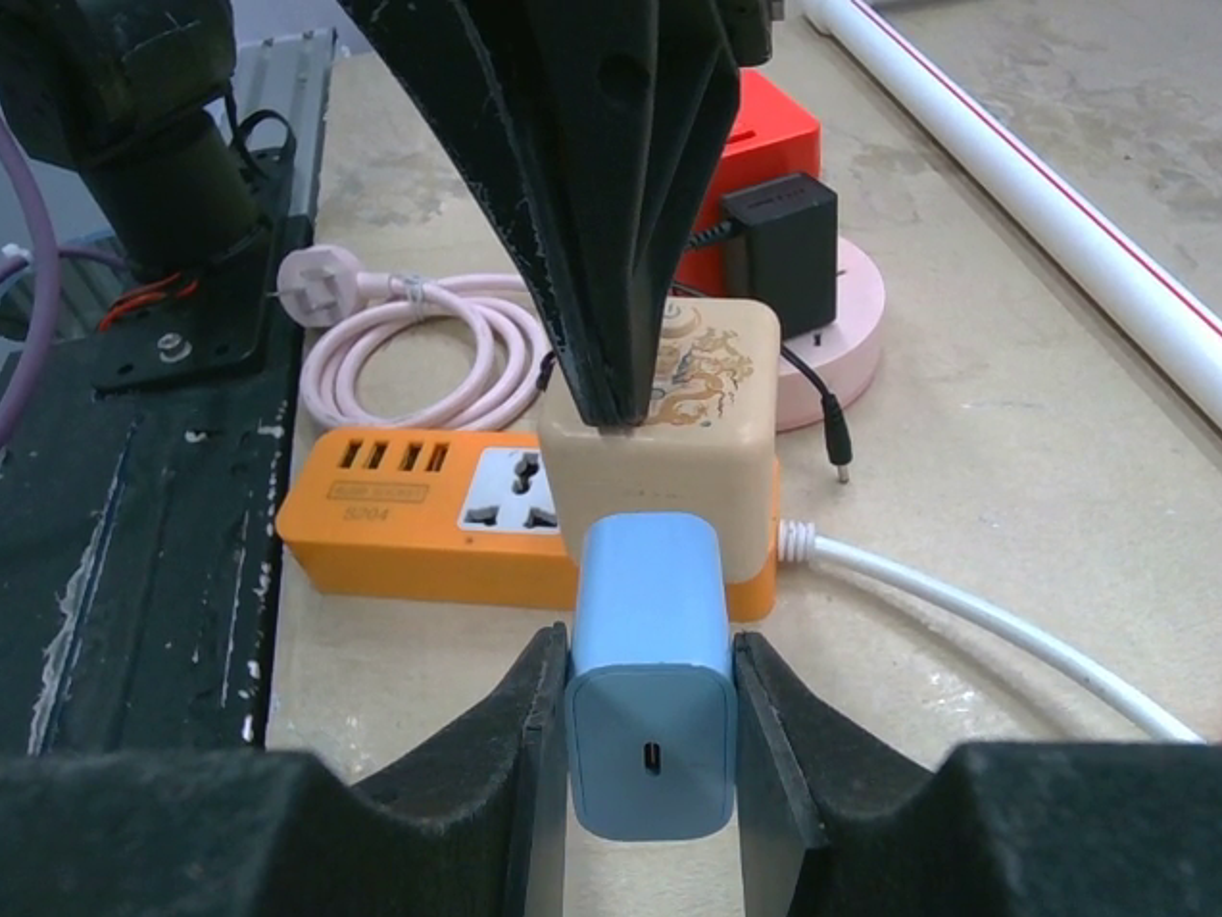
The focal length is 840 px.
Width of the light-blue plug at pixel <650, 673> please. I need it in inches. About 1.0 inches
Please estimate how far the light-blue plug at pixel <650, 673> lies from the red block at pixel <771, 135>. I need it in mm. About 219 millimeters
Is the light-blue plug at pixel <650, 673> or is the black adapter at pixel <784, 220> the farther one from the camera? The black adapter
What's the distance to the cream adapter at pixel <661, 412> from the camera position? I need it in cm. About 19.6 centimeters
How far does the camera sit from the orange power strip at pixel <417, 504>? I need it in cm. About 26.3 centimeters
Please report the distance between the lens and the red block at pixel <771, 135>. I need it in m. About 0.285 meters
